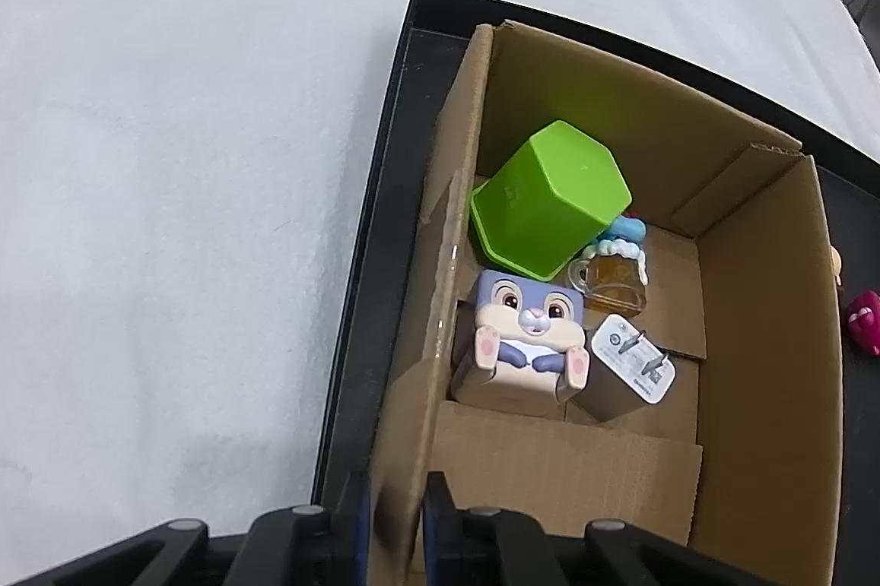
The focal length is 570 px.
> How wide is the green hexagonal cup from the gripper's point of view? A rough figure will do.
4 centimetres or so.
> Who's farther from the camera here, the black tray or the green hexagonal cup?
The black tray is the farther one.
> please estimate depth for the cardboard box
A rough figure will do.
Estimated at 21 centimetres.
